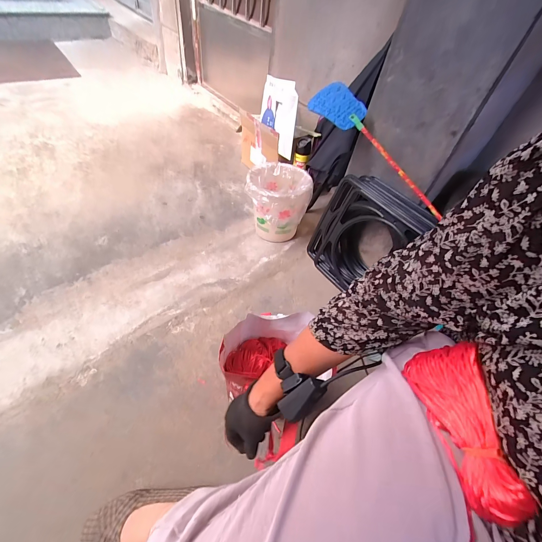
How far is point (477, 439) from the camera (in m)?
0.212
